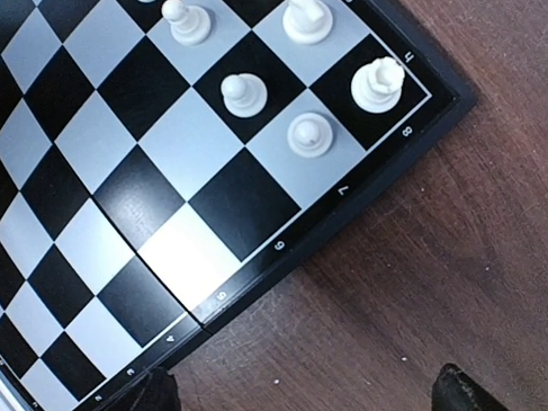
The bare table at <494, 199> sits 5.7in from the camera.
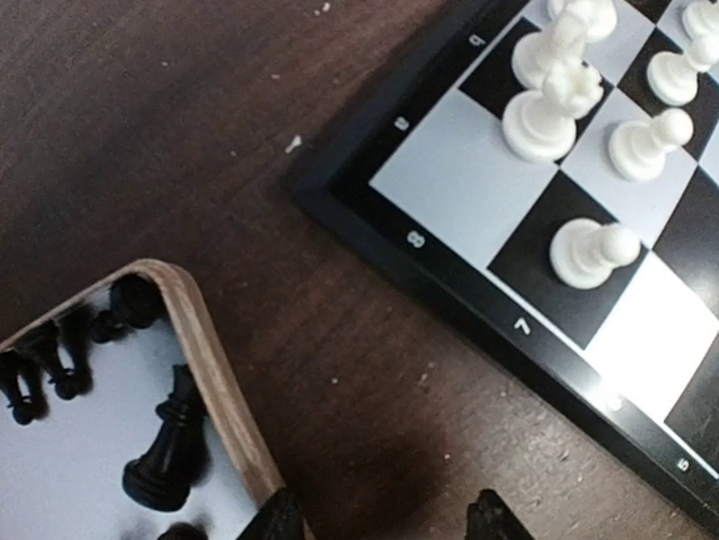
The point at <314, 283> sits 4.6in from the camera.
